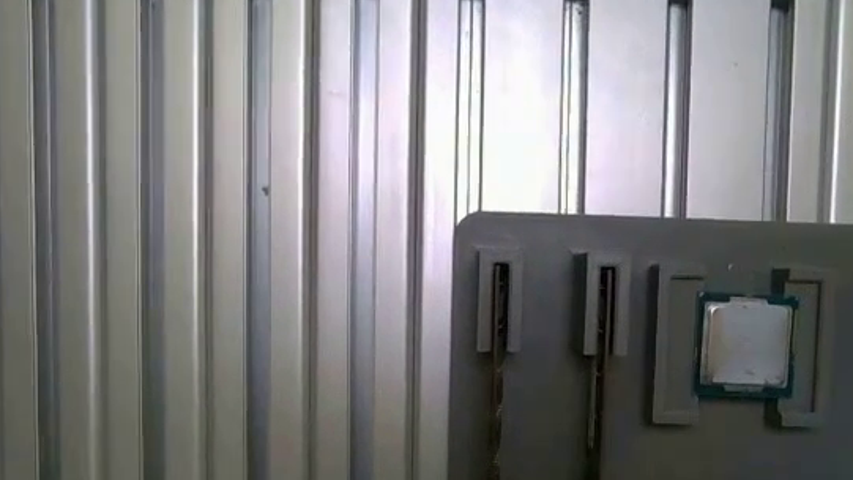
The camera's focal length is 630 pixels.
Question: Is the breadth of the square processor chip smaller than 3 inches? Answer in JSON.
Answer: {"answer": true}

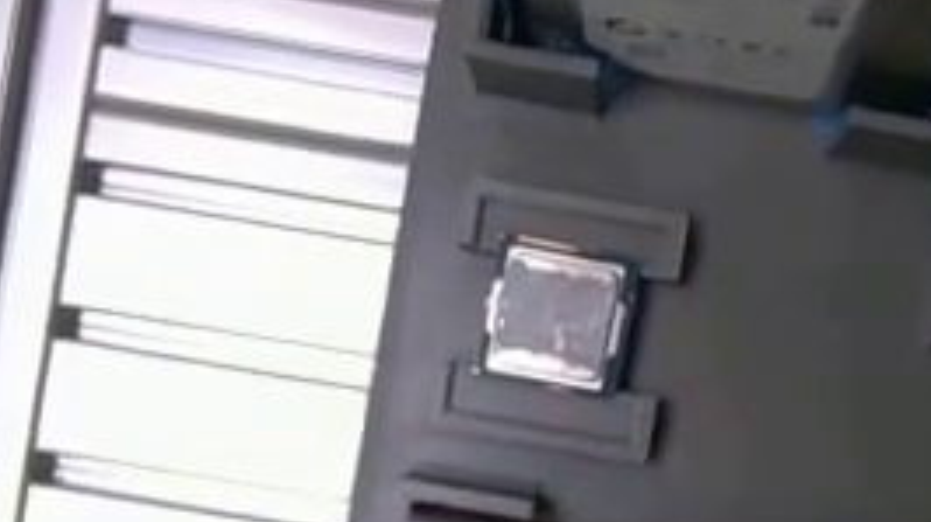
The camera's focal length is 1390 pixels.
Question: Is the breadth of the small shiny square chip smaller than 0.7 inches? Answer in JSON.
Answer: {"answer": false}

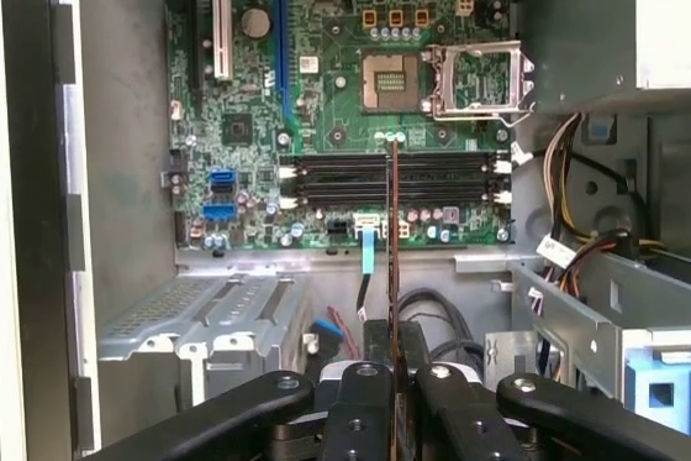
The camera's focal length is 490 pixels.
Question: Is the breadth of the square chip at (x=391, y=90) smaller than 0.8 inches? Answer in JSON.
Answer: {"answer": false}

